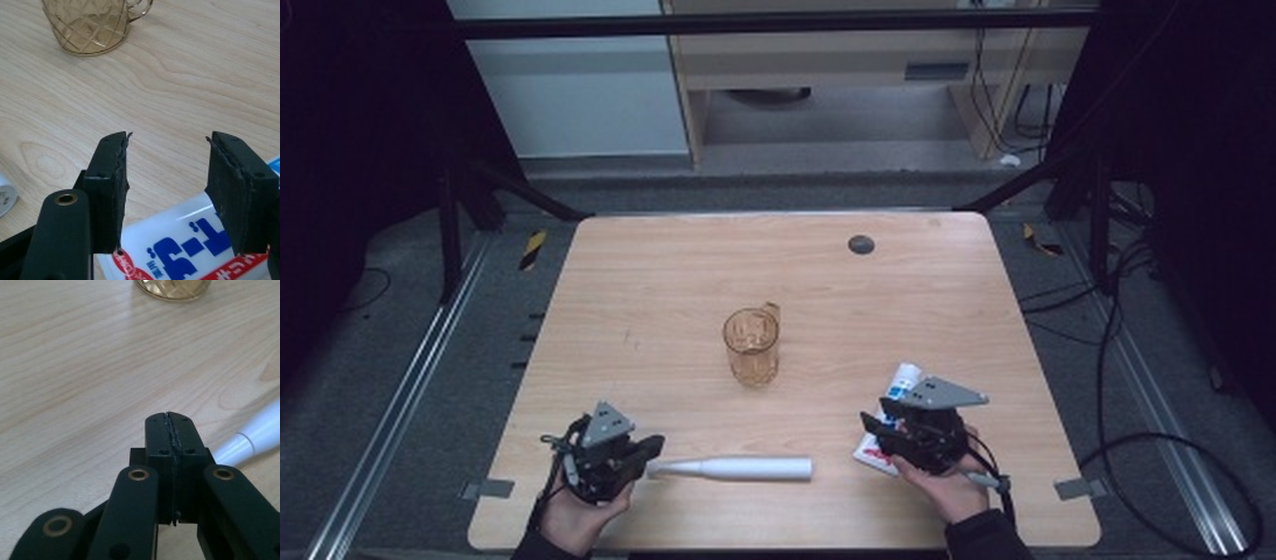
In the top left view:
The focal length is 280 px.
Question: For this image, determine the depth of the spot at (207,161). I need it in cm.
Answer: 17.5 cm

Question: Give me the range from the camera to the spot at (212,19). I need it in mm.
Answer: 261 mm

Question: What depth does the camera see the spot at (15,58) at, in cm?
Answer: 25.6 cm

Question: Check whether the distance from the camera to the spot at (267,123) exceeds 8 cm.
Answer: Yes

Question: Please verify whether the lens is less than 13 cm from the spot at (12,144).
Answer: No

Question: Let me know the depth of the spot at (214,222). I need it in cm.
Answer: 12.6 cm

